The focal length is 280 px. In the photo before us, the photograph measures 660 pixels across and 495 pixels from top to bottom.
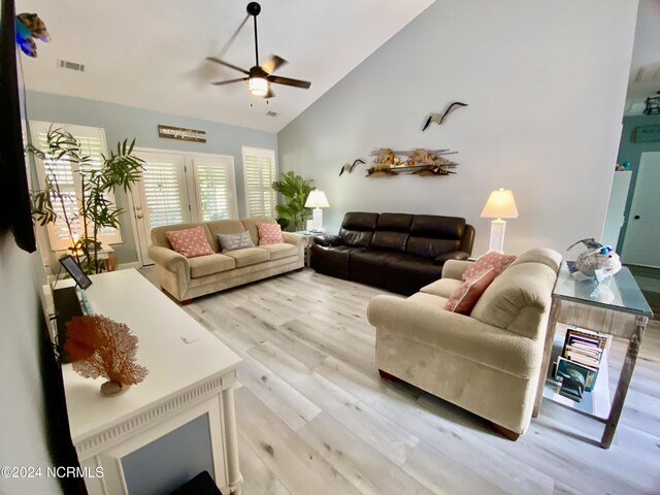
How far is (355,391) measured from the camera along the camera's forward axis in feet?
6.14

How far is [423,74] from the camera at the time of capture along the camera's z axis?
3.92 metres

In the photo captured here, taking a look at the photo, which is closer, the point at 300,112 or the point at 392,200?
the point at 392,200

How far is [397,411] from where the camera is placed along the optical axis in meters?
1.71

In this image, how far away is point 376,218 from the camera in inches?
172

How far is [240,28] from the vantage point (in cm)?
329

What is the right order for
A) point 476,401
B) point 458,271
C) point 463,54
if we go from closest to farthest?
1. point 476,401
2. point 458,271
3. point 463,54

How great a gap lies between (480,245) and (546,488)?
295 centimetres

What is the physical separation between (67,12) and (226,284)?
311 cm

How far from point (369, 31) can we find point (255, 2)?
1663 millimetres

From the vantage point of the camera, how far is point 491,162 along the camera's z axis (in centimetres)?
355

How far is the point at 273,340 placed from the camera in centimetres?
247

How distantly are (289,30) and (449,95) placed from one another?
2226 mm

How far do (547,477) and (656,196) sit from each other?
5.91m

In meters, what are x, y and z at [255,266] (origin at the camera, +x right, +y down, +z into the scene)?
(-1.03, 0.26, 3.86)

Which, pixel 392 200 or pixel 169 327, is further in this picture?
pixel 392 200

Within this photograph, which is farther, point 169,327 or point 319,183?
point 319,183

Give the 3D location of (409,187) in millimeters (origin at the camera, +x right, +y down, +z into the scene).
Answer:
(1225, -925, 4281)

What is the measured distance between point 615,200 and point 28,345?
5863mm

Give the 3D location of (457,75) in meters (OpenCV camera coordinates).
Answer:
(1.67, -2.25, 3.66)

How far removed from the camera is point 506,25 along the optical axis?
3.26m

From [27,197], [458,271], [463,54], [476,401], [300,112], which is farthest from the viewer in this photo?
[300,112]

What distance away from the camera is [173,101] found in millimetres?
4383
